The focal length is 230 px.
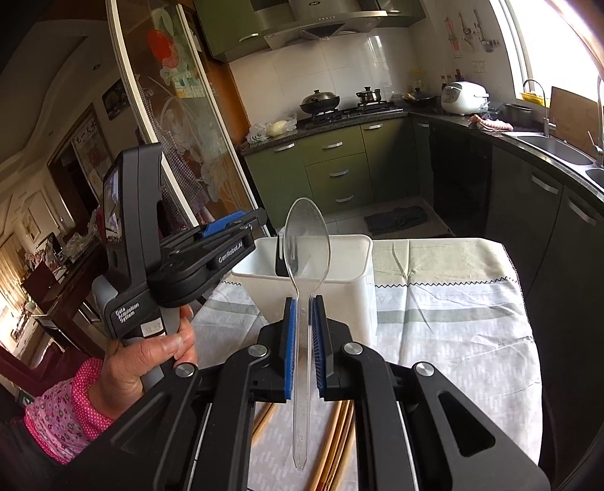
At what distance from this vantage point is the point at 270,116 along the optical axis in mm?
1845

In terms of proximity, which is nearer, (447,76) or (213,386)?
(213,386)

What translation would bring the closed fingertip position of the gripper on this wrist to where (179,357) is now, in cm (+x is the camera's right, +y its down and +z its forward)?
(-9.6, 4.8, 2.2)

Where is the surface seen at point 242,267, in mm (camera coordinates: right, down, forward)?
(-63, 20, 249)

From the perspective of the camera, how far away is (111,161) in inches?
80.16

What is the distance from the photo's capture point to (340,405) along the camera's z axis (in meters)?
0.229

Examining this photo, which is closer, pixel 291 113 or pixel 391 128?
pixel 391 128

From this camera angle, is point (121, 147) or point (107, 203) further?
point (121, 147)

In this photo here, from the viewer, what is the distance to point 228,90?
1542 mm

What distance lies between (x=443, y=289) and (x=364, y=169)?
1477mm

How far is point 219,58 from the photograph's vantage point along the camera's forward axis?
51.38 inches

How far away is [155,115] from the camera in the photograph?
70.3 centimetres

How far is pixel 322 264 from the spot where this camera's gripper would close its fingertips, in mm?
33

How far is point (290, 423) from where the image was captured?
22.8cm

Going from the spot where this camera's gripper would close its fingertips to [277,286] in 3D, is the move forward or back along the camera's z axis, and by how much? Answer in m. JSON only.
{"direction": "forward", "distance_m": 0.091}

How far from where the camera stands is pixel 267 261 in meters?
0.288

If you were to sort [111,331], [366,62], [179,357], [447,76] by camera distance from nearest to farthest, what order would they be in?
1. [111,331]
2. [179,357]
3. [447,76]
4. [366,62]

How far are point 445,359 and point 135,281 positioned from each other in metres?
0.324

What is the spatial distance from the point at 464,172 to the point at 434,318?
3.380 feet

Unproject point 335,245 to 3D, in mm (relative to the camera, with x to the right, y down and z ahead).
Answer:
(37, -4, 237)

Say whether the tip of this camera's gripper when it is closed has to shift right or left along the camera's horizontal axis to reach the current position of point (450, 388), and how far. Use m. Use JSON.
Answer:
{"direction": "right", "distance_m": 0.047}

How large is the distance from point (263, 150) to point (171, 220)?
80.4cm

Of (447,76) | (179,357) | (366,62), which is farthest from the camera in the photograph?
(366,62)

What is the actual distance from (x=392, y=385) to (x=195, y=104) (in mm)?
1444

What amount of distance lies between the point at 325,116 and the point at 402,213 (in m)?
0.968

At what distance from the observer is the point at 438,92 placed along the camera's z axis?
130.3 cm

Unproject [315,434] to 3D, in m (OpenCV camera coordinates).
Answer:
(0.018, 0.215, 0.208)
